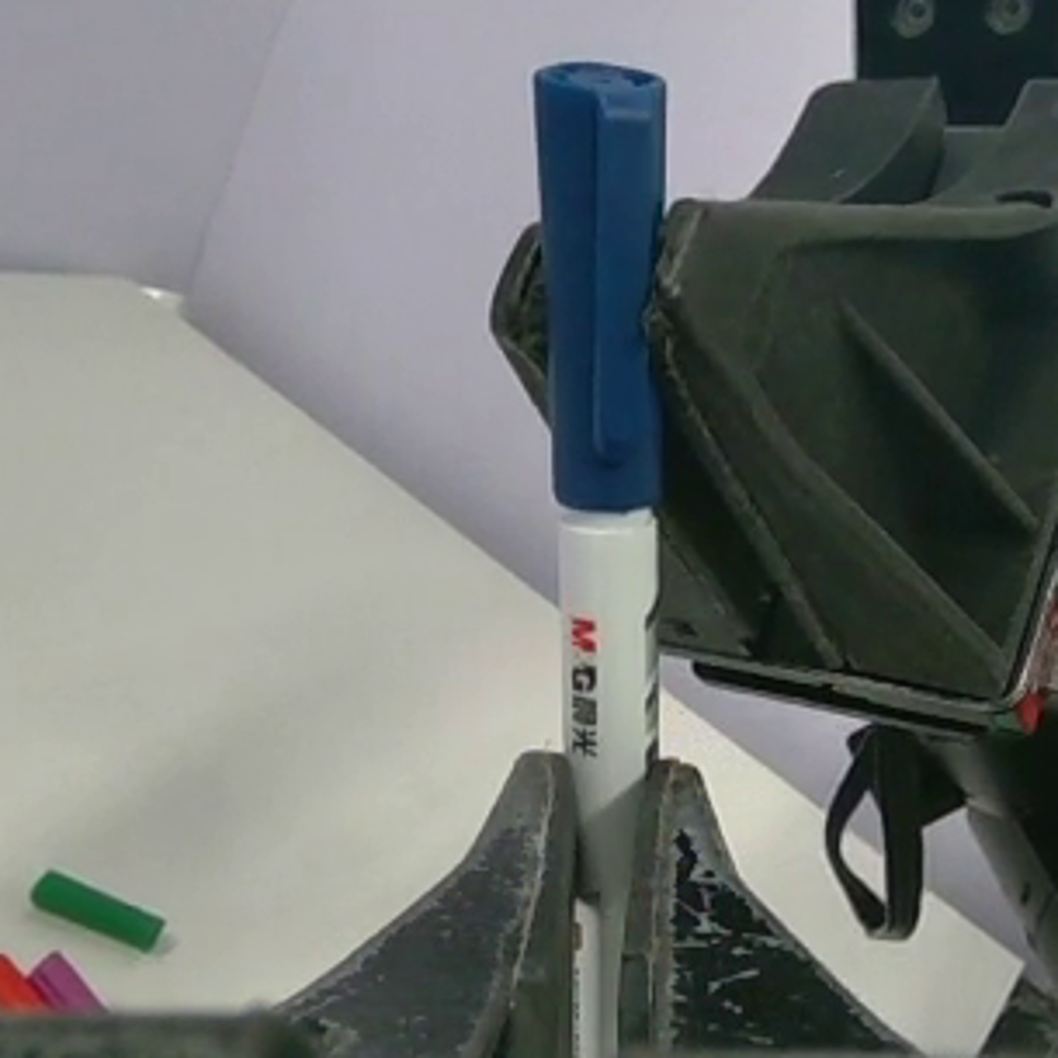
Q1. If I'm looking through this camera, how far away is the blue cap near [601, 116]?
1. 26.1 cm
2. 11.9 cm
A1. 2

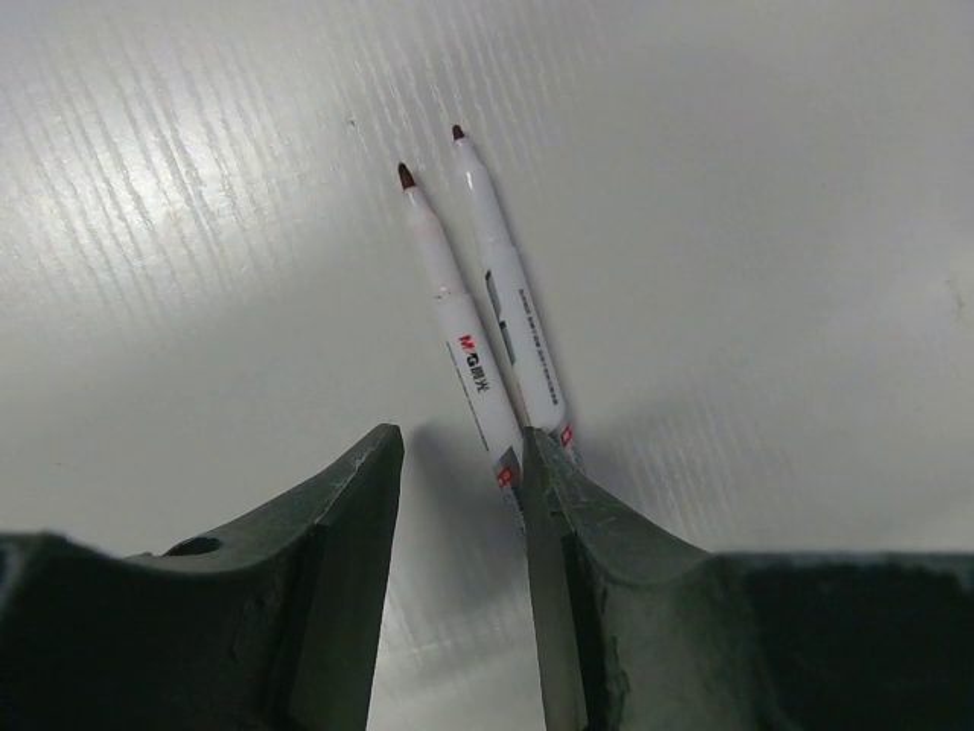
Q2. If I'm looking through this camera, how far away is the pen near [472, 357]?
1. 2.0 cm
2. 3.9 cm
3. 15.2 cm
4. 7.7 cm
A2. 3

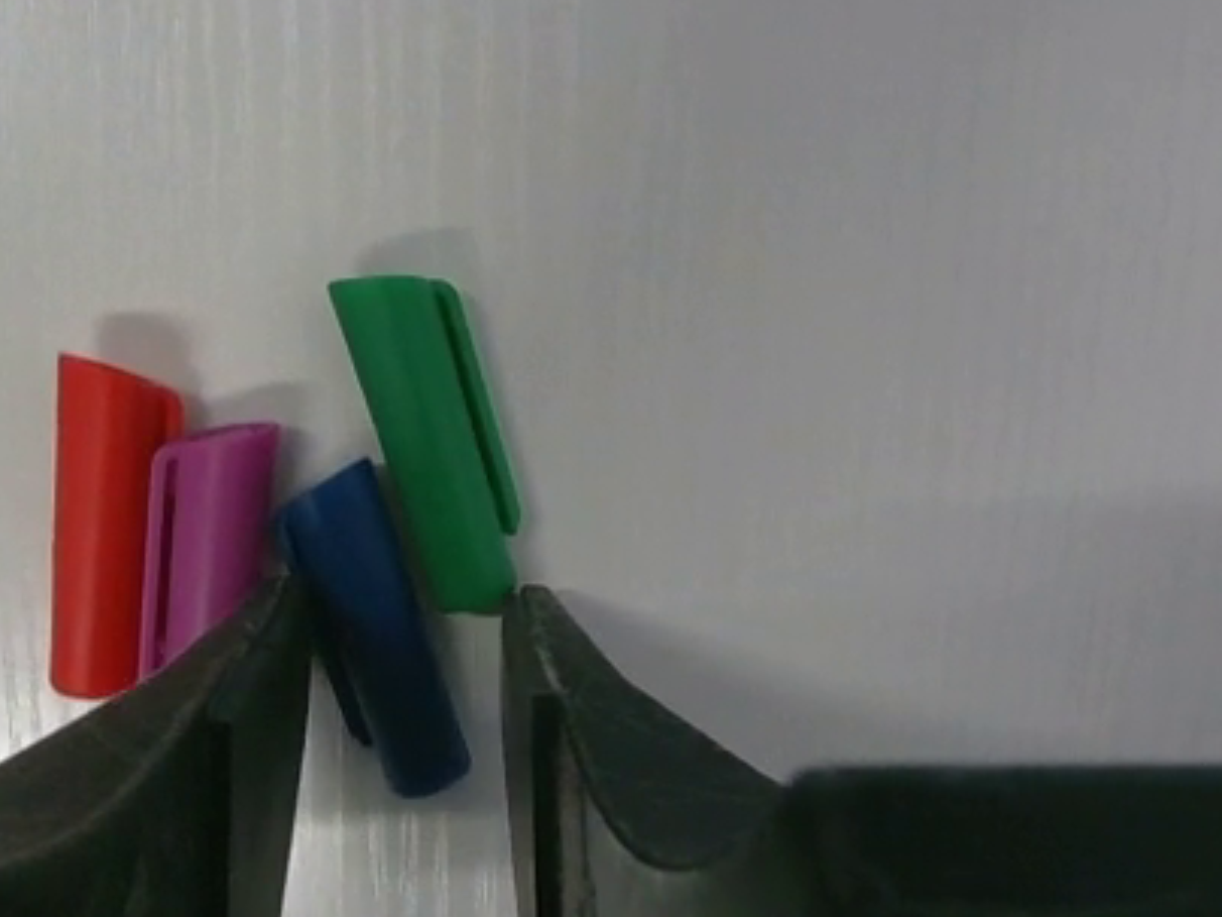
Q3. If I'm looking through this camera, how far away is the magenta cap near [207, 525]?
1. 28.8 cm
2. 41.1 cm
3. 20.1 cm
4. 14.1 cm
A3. 4

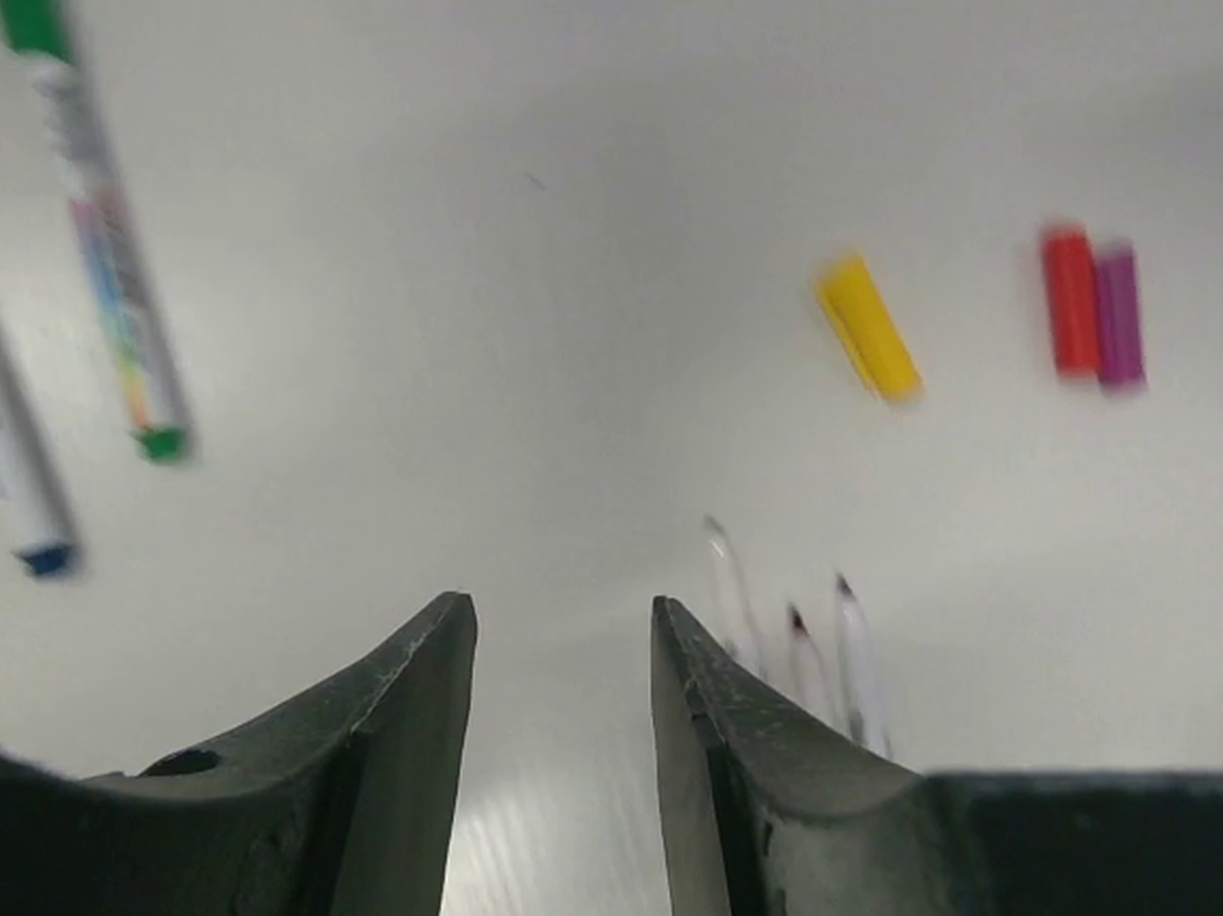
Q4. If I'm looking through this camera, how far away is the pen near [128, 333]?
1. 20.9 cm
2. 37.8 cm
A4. 1

